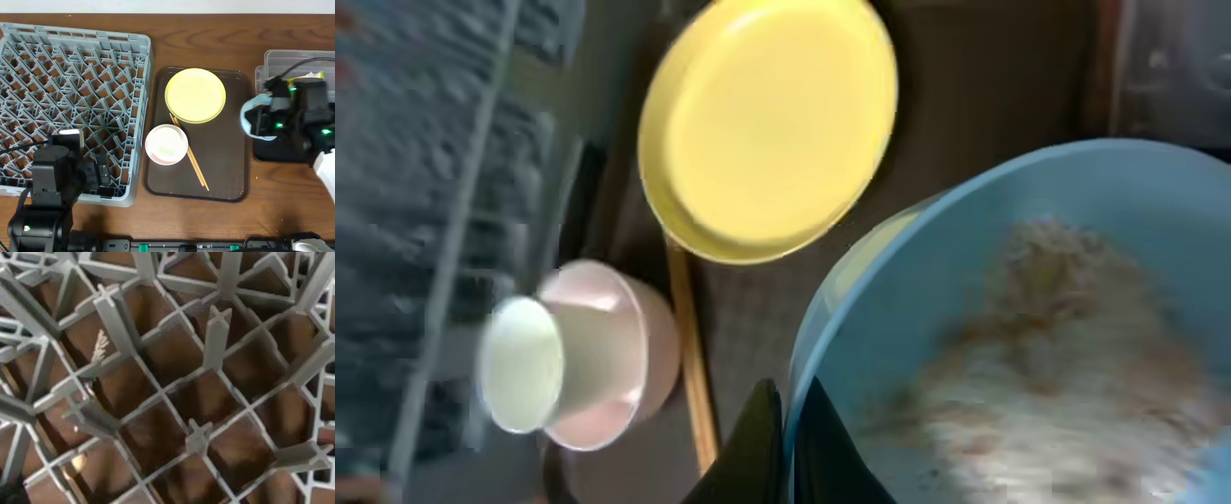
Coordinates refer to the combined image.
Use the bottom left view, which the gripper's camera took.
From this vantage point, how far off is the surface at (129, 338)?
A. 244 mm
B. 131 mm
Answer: A
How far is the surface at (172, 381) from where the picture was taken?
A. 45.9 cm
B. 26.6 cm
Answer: B
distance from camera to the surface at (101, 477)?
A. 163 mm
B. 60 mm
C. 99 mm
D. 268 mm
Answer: D
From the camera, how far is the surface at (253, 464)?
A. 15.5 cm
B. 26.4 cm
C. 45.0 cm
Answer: B
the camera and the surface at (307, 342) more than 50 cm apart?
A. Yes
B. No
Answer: B
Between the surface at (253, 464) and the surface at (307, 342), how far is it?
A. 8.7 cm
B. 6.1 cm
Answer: A
